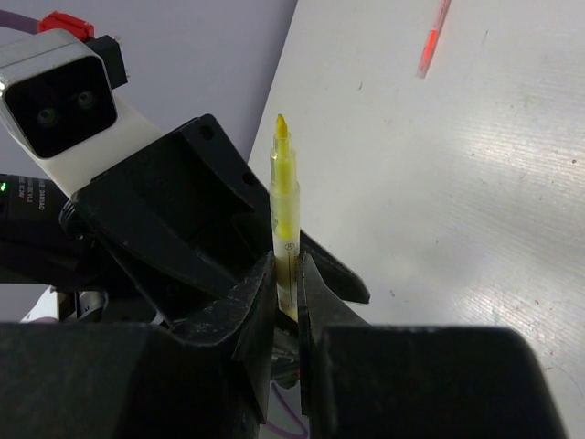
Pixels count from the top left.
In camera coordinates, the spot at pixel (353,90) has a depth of 50.9cm.
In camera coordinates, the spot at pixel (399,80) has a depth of 45.0cm.
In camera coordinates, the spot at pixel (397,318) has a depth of 42.1cm.
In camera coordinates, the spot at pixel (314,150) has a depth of 55.7cm.
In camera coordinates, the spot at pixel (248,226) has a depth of 18.7cm.
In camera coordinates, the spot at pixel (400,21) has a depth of 45.7cm.
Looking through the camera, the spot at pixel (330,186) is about 52.5cm away.
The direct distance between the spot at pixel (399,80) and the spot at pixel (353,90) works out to 7.8cm.
